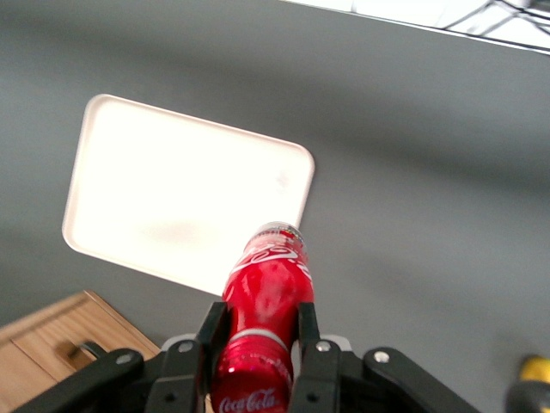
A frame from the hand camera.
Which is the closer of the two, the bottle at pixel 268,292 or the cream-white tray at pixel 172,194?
bottle
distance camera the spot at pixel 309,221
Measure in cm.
51.7
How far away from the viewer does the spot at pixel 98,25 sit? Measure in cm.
52.3
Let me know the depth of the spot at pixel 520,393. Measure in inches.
19.3
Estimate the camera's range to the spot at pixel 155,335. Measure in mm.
551
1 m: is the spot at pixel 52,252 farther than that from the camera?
nope
